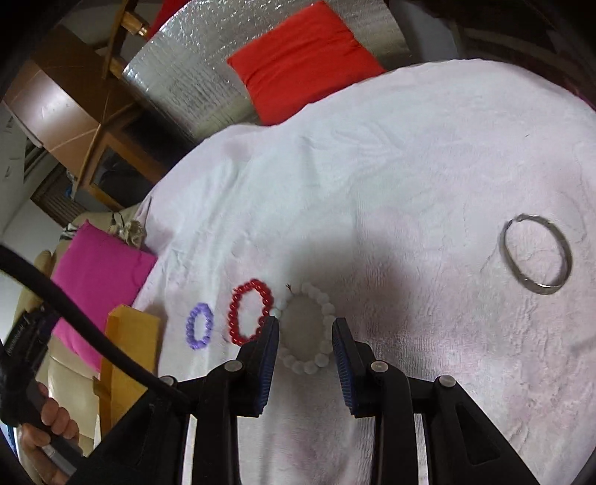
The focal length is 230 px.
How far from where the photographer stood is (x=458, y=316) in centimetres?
10.8

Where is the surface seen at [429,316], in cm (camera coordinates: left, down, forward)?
(-7.7, 3.3, 11.8)

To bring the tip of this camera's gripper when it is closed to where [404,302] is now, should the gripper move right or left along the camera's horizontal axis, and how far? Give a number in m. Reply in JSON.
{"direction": "right", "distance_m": 0.064}

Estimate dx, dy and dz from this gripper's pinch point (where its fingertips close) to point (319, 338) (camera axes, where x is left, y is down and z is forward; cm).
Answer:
(-1.2, 1.7, 2.4)

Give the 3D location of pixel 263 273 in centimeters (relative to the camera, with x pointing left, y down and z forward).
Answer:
(3.5, 1.1, 21.7)

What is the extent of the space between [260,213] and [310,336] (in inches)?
7.02

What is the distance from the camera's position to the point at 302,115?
1.374 feet

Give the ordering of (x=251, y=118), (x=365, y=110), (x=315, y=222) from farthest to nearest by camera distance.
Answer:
1. (x=251, y=118)
2. (x=365, y=110)
3. (x=315, y=222)

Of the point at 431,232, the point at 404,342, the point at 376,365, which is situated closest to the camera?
the point at 376,365

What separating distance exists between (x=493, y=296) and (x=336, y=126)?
0.312 metres

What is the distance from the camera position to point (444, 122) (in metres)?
0.184

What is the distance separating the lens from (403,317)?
12.7 centimetres

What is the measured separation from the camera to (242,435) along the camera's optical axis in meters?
0.144

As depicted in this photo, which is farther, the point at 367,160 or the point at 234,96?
the point at 234,96

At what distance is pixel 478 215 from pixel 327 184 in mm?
154

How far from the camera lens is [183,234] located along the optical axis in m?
0.442

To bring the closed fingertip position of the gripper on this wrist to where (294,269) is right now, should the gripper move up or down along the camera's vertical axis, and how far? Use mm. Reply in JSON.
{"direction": "up", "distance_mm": 29}

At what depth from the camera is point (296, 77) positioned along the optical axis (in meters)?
0.491

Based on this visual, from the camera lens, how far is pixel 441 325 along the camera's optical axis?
11.1 centimetres

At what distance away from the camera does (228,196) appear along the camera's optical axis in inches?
15.03

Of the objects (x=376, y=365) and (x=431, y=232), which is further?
(x=431, y=232)

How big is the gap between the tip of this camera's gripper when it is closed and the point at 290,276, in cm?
7.2

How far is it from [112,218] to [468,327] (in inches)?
39.00

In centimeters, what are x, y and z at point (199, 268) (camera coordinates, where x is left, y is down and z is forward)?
(14.9, 0.9, 31.1)

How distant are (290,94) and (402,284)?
2.029 feet

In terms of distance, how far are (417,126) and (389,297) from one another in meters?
0.204

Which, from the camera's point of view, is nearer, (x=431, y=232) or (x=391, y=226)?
(x=431, y=232)
